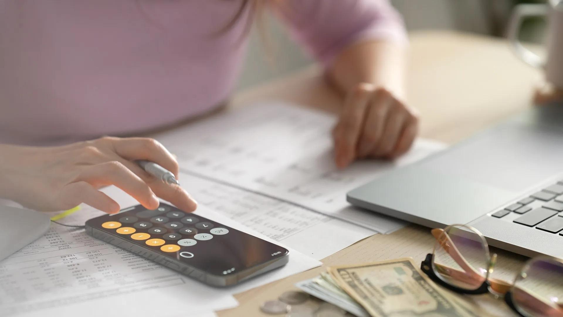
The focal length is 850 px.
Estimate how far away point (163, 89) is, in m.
0.939
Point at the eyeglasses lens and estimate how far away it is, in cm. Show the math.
Location: (461, 258)
Endpoints: (449, 227), (473, 289)
Size in the image = √((473 − 449)² + (289 − 227)²) = 66 px
Physical size ≈ 4.7 cm
Distance = focal length × physical size ÷ size in the image = 850 × 4.7 ÷ 66 = 60.5 cm
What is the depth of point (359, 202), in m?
0.715
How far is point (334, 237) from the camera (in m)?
0.673
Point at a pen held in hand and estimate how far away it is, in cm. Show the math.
Location: (157, 171)
Endpoints: (137, 160), (179, 183)
Size in the image = √((179 − 137)² + (183 − 160)²) = 48 px
Physical size ≈ 3.9 cm
Distance = focal length × physical size ÷ size in the image = 850 × 3.9 ÷ 48 = 69.1 cm
